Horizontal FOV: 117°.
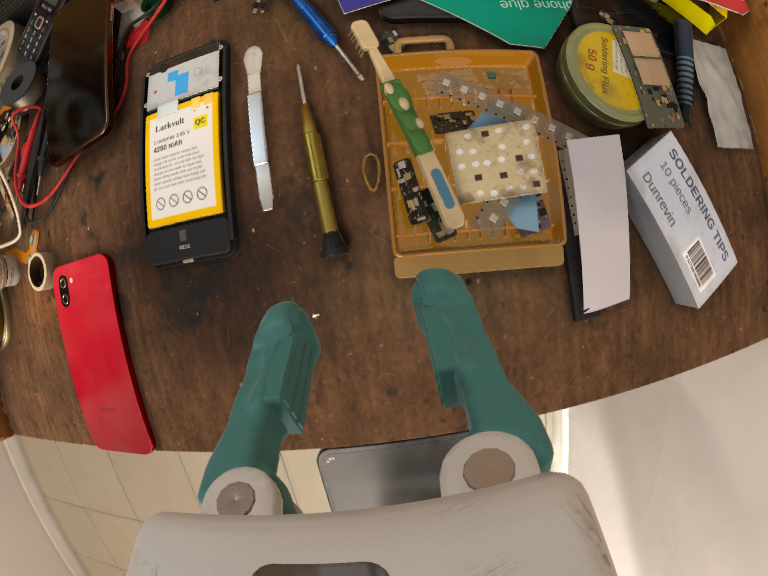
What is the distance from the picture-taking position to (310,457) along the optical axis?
1.044 m

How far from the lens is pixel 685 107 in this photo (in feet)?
0.588

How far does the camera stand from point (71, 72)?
18.7 centimetres

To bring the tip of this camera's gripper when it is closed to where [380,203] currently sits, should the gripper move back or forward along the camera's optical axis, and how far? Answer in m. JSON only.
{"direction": "forward", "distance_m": 0.087}

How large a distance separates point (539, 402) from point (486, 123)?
0.170 m

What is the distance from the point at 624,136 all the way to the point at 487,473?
0.764 feet

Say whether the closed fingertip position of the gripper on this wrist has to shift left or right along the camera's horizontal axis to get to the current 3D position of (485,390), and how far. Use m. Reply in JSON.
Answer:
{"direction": "right", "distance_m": 0.028}

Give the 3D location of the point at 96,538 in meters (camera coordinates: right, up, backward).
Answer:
(-1.458, -1.271, -1.199)

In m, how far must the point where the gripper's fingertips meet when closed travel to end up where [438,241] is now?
0.091

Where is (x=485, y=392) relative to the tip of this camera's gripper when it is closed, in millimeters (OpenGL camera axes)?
(28, -13, 46)

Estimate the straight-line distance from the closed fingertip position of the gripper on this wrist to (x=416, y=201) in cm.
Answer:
9.3

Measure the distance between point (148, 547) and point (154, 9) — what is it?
1.066 feet

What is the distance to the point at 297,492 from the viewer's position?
106.2 centimetres

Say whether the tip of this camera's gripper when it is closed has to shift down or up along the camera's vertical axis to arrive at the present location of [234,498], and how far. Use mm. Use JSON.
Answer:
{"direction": "down", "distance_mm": 34}

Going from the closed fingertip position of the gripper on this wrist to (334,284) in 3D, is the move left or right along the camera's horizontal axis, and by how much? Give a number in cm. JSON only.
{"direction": "left", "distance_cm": 2.2}

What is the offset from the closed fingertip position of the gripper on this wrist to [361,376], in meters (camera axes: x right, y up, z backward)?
(-0.007, -0.044, -0.098)

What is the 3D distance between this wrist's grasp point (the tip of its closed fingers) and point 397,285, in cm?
9.3

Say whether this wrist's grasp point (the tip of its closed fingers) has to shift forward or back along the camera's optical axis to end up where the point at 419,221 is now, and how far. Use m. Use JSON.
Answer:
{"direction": "forward", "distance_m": 0.074}

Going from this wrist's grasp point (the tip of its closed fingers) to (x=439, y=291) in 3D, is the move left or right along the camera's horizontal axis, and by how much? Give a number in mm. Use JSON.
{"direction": "right", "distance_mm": 22}

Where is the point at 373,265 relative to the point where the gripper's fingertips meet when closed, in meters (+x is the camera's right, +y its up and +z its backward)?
(0.001, 0.022, -0.091)
